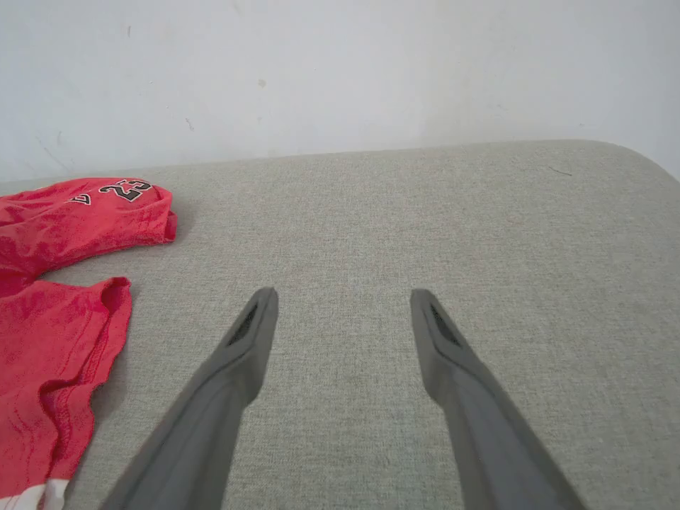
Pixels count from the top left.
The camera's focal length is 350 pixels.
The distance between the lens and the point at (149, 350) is 0.210 m.
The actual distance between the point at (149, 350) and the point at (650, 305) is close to 0.309 m.
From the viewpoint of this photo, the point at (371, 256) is 0.253 m away.
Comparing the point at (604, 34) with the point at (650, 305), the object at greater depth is the point at (604, 34).
